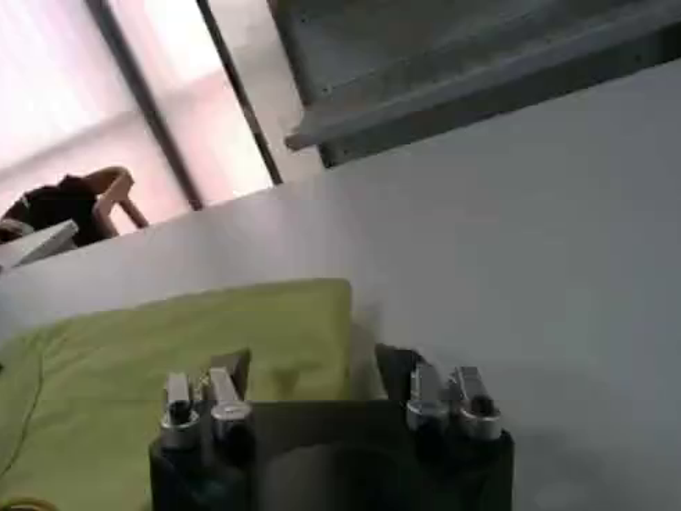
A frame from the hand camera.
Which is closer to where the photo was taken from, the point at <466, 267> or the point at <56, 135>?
The point at <466, 267>.

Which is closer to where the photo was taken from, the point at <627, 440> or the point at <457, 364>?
The point at <627, 440>.

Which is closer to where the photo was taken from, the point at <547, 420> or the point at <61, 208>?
The point at <547, 420>.

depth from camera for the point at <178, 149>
182.3 cm.

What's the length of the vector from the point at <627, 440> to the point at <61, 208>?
196.9 cm.

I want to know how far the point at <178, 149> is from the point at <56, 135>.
58.0 cm.

